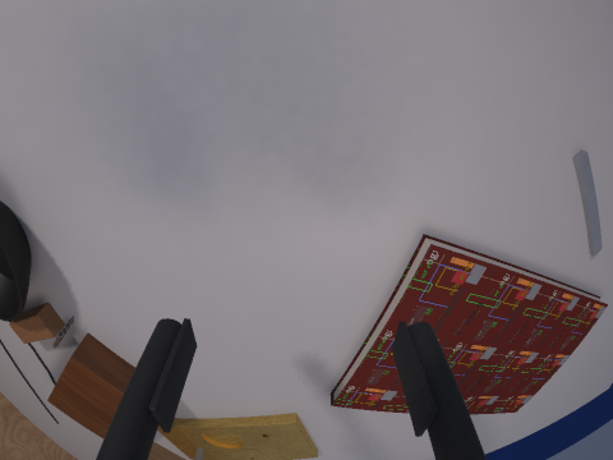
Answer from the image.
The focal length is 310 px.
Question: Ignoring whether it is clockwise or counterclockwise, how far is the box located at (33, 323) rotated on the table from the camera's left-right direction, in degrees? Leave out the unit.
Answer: 20

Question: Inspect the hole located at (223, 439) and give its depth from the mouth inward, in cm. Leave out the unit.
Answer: 0.5

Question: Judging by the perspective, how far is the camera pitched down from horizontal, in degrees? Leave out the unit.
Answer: 65

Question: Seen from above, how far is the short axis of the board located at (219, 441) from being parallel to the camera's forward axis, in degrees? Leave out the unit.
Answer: 15

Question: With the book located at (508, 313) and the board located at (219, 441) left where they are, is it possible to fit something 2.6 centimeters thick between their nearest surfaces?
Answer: yes

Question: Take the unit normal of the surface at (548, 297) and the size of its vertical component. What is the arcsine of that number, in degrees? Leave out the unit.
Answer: 90

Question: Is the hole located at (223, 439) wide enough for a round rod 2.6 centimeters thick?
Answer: yes

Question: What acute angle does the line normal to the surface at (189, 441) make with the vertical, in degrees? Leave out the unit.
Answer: 0

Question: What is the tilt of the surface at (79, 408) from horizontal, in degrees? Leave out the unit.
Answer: 0

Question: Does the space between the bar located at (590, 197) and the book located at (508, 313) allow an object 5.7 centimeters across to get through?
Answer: no

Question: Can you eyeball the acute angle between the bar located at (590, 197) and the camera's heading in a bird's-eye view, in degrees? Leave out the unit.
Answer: 37

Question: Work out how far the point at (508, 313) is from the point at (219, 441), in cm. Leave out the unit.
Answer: 29.7

